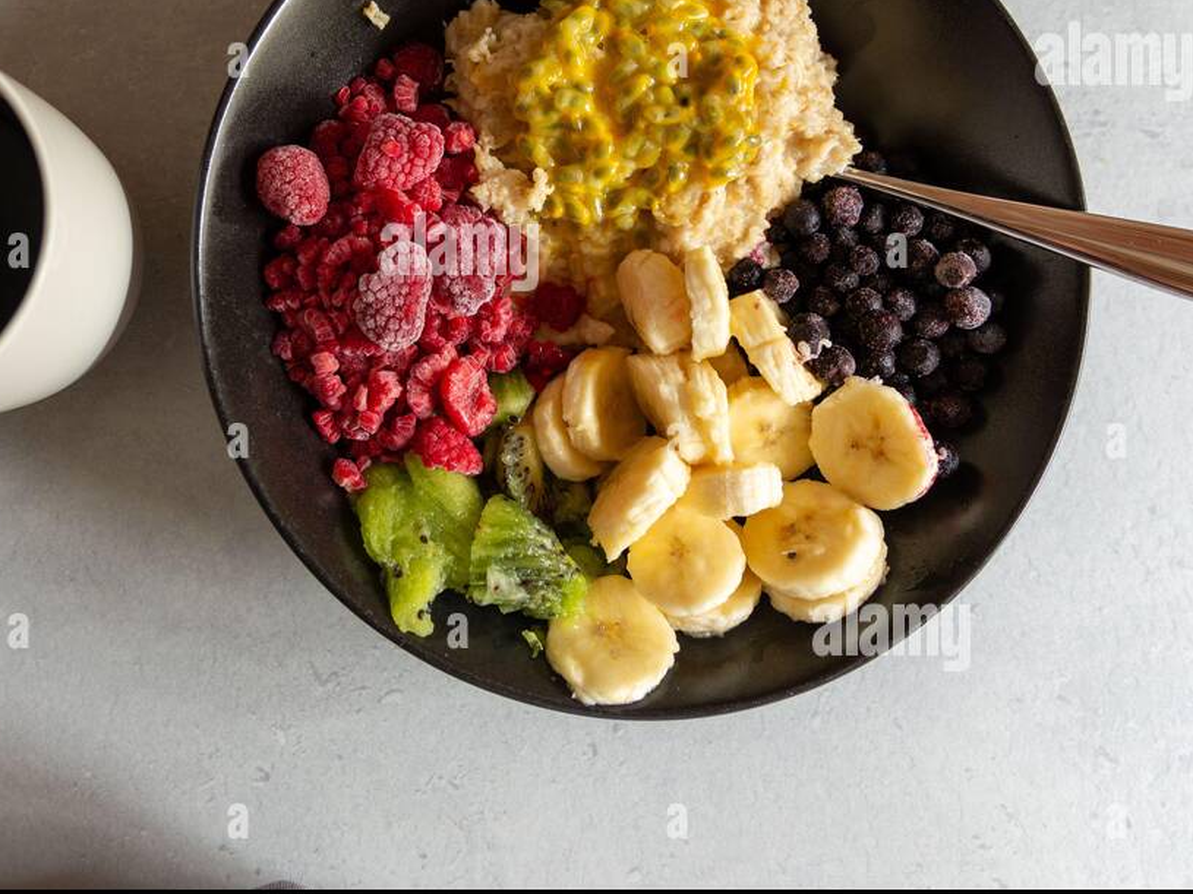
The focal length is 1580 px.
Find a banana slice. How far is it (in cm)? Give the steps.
Pixel: (813, 543)
Edge pixels: (744, 550), (880, 533)
Apparent size = √((880 − 744)² + (550 − 533)²) = 137 px
True size ≈ 3.2 cm
Distance = focal length × true size / apparent size = 1580 × 3.2 / 137 = 36.9 cm
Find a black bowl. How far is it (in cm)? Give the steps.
Pixel: (886, 87)
Edge pixels: (217, 109), (1085, 277)
Apparent size = √((1085 − 217)² + (277 − 109)²) = 884 px
True size ≈ 20.9 cm
Distance = focal length × true size / apparent size = 1580 × 20.9 / 884 = 37.4 cm
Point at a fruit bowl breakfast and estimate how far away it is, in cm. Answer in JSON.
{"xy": [637, 271], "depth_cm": 37.8}
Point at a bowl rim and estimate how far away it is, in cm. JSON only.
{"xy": [410, 640], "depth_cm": 36.2}
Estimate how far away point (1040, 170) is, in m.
0.374
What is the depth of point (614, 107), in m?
0.374
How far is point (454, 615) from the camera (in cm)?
37.7
